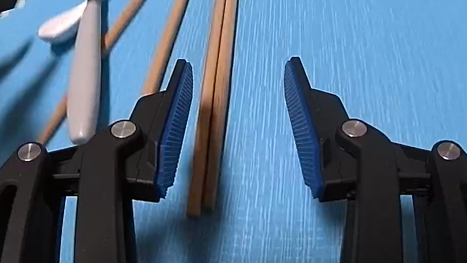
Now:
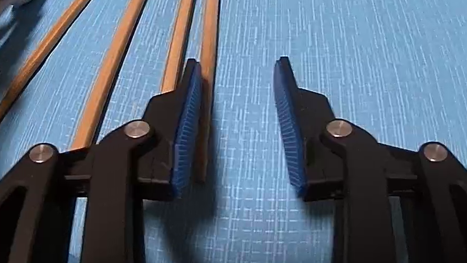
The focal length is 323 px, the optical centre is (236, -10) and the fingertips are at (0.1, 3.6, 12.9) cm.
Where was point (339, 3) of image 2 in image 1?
[359, 35]
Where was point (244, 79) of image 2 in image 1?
[271, 113]
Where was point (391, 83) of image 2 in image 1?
[407, 109]
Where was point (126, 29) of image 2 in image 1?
[159, 66]
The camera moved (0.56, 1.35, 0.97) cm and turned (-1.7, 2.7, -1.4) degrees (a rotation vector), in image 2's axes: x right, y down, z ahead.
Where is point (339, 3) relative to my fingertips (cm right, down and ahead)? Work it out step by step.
Match in image 1: (359, 35)
Lens distortion: too large to triangulate
Estimated depth ≈ 16.1 cm
Right of the camera ≈ 5.3 cm
Down from the camera ≈ 0.7 cm
From the fingertips = (right, down, depth) - fingertips = (5.3, 0.7, 16.1) - (0.1, 3.6, 12.9) = (5.2, -2.9, 3.2) cm
If I closed now, would that point be between the fingertips? no
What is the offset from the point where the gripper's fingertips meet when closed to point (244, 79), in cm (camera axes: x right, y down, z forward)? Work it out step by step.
Match in image 1: (271, 113)
Lens distortion: too large to triangulate
Estimated depth ≈ 13.3 cm
Right of the camera = (x - centre x) * depth / focal length = (244 - 236) * 13.3 / 323 = 0.3 cm
Down from the camera = (y - centre y) * depth / focal length = (79 - (-10)) * 13.3 / 323 = 3.7 cm
From the fingertips = (right, down, depth) - fingertips = (0.3, 3.7, 13.3) - (0.1, 3.6, 12.9) = (0.2, 0.1, 0.4) cm
If I closed now, would that point be between the fingertips? yes
